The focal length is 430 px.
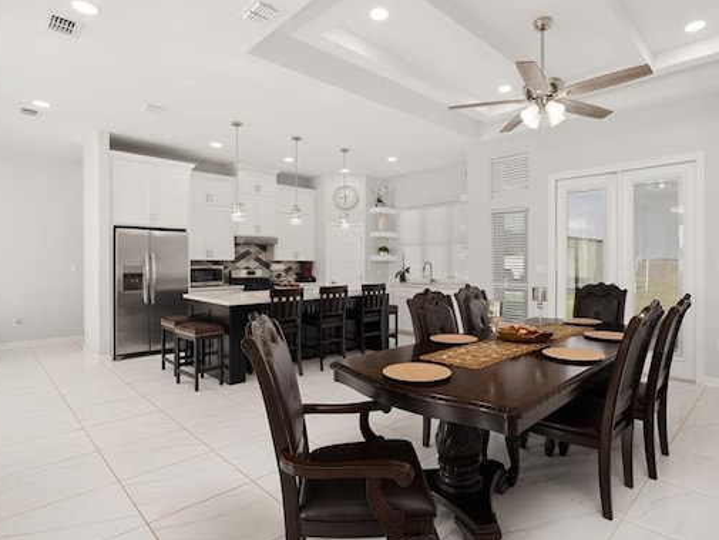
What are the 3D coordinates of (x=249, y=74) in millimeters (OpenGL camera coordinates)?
(-947, 1706, -3828)

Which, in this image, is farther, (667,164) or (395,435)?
(667,164)

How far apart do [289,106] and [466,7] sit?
207cm

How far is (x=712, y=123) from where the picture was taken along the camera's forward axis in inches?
157

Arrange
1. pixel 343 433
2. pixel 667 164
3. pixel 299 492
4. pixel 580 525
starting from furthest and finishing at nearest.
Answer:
pixel 667 164, pixel 343 433, pixel 580 525, pixel 299 492

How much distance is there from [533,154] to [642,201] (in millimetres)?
1412

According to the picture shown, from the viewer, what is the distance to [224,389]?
434cm

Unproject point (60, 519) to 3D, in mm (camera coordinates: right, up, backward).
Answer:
(-1437, -1204, -2202)

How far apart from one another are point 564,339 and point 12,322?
7.30 m

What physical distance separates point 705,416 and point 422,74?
392 centimetres

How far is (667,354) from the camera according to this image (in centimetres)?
259

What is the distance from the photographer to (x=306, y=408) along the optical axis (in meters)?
1.81

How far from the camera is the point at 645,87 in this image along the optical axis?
168 inches

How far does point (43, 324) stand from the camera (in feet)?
22.1

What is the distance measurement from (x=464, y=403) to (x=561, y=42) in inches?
139

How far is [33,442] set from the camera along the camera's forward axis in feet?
10.3

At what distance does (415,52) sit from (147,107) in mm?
2847

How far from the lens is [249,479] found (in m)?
2.52

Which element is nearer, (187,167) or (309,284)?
(187,167)

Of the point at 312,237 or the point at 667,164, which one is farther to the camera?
the point at 312,237

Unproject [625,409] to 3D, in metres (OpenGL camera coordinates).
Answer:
(1.43, -0.75, -2.22)

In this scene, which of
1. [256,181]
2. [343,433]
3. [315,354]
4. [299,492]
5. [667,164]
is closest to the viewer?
[299,492]

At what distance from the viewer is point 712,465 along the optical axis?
2.48 m
